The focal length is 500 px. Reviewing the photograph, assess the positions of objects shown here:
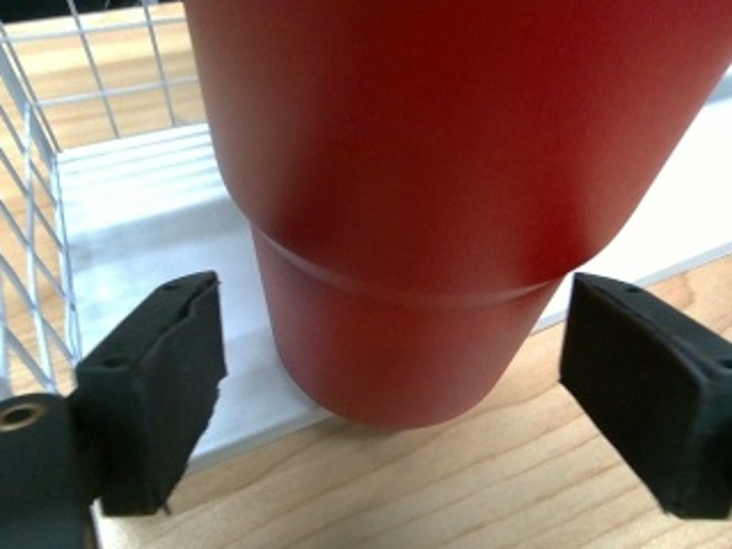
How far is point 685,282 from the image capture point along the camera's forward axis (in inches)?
8.04

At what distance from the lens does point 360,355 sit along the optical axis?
10.7cm

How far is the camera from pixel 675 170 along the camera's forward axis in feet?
0.747

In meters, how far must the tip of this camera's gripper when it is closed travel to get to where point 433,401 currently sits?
0.029

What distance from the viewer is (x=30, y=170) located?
0.548 ft

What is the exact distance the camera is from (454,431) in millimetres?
156

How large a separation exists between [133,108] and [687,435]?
27.2 cm

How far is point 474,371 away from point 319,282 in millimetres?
55

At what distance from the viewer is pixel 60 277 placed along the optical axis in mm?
181

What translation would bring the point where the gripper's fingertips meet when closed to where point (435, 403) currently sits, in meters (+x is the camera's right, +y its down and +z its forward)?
(0.013, 0.025, 0.011)

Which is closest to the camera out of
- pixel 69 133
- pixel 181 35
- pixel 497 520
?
pixel 497 520

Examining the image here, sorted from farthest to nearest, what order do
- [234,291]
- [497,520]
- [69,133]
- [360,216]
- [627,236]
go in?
[69,133], [627,236], [234,291], [497,520], [360,216]

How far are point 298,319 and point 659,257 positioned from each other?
155mm

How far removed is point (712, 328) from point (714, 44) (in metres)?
0.163

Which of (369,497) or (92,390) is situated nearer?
(92,390)

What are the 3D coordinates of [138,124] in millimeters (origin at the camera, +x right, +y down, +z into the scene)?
(-116, -76, 246)

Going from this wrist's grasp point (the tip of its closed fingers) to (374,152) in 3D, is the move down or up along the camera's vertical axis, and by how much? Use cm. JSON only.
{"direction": "up", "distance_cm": 2.2}

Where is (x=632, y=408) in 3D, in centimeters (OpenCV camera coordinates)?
(4.2, 2.1, 8.1)

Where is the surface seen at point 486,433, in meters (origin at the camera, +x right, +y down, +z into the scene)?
(0.037, 0.050, 0.156)

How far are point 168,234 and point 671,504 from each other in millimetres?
165

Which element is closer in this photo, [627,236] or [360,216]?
[360,216]

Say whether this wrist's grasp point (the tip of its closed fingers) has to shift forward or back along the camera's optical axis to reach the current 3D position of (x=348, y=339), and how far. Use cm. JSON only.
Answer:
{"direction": "back", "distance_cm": 2.0}

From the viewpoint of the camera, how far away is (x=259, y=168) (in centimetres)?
6.4

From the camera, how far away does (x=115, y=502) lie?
2.68 inches

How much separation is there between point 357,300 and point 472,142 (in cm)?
2.9

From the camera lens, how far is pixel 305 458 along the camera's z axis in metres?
0.146

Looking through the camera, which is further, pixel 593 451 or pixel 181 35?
pixel 181 35
